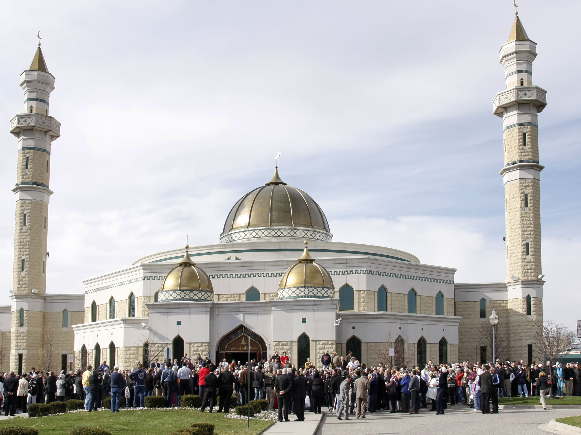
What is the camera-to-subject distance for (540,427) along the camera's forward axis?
1778 cm

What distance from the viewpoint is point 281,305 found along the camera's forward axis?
35.7m

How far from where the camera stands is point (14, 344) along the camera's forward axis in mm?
48227

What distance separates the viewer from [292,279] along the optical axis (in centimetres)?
3622

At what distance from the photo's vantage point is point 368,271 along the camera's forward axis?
41.4 metres

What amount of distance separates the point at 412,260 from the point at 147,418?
3206 cm

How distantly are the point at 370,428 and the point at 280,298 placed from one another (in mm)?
18185

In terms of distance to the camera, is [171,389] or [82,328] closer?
[171,389]

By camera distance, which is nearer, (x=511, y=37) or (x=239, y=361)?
(x=239, y=361)

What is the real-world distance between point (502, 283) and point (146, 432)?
34001 millimetres

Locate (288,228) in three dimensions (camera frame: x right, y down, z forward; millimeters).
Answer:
(-159, 769, 47656)

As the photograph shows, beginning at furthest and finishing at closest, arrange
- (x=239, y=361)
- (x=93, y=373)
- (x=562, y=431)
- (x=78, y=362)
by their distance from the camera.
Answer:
(x=78, y=362)
(x=239, y=361)
(x=93, y=373)
(x=562, y=431)

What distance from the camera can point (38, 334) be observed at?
49070 mm

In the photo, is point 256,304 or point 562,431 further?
point 256,304

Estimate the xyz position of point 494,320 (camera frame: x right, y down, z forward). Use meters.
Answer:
(8.94, 4.50, 31.20)

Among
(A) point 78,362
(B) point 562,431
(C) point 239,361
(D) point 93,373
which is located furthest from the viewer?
(A) point 78,362

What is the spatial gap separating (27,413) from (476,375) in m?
15.9

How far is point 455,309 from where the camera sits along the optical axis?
155 feet

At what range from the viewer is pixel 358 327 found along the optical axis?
38717 mm

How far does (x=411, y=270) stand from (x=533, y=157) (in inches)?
442

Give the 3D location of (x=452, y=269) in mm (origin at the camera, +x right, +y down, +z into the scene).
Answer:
(10462, 3387, 46089)

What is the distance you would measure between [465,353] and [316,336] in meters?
15.4

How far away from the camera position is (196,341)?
119 ft
